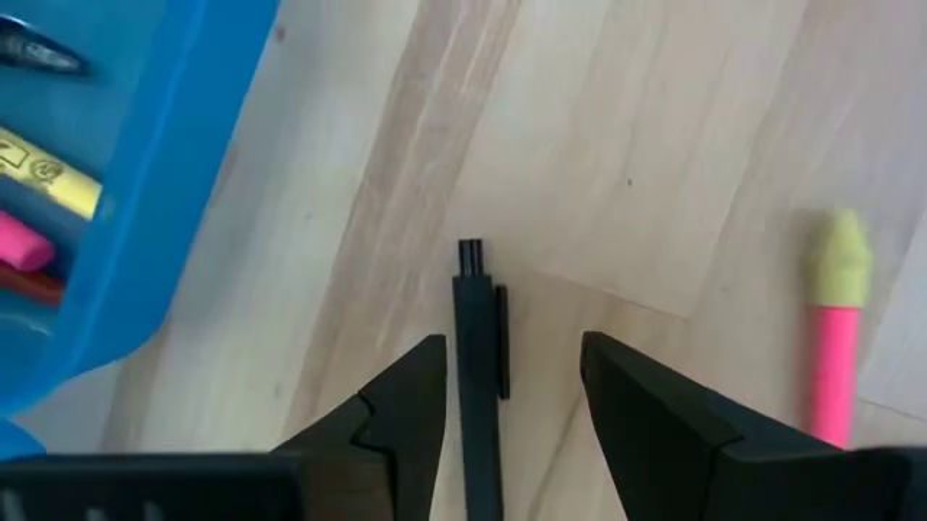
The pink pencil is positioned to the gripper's right.
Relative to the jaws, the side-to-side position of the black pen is 0.008 metres to the left.
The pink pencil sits 0.115 metres from the camera.
